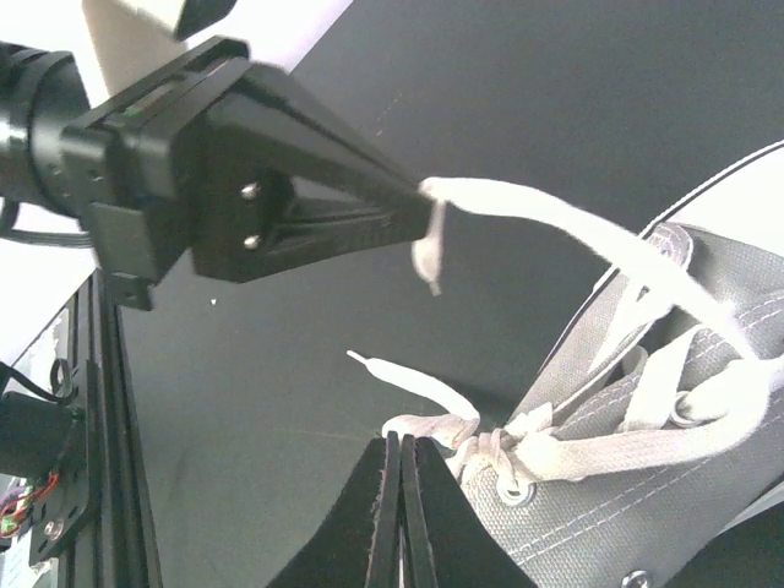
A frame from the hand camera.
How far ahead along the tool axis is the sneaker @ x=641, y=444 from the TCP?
21 mm.
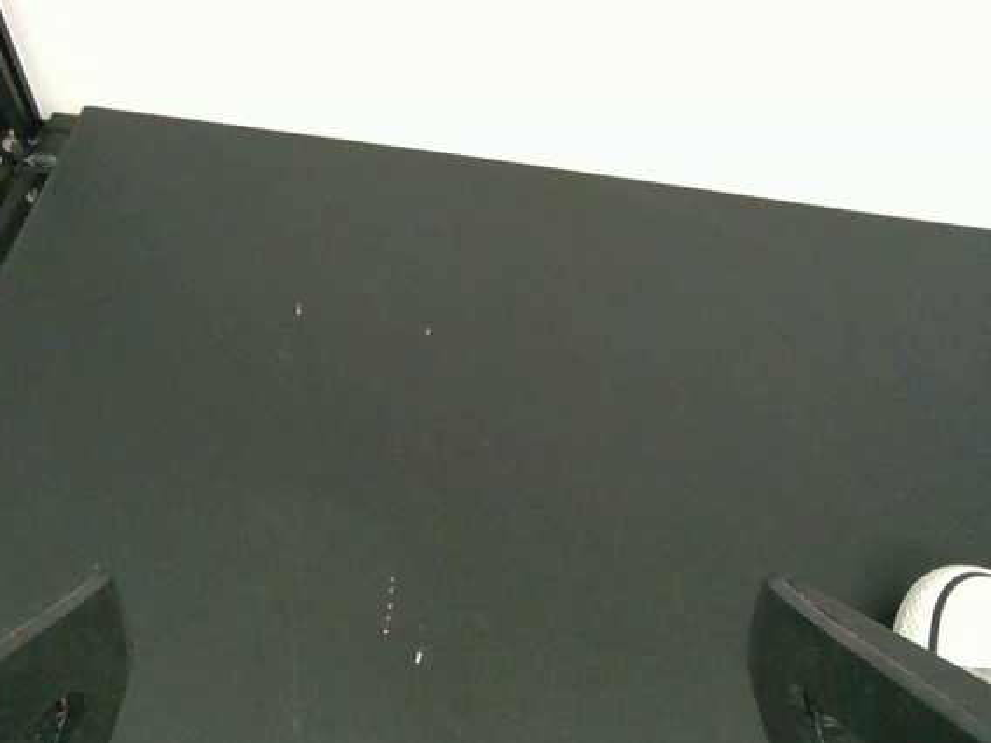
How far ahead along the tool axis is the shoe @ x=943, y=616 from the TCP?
202 mm.
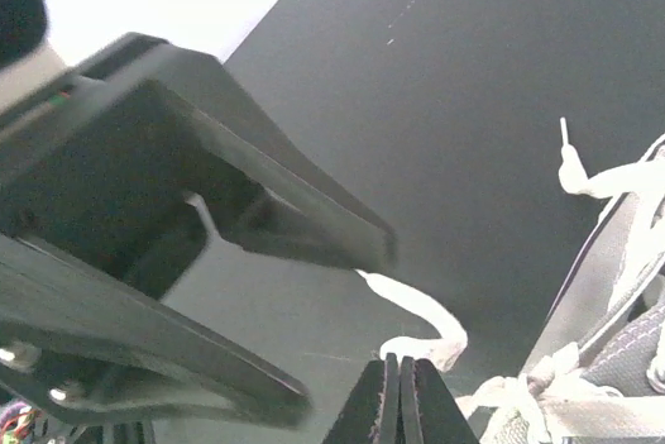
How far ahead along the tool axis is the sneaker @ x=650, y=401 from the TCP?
17 mm.
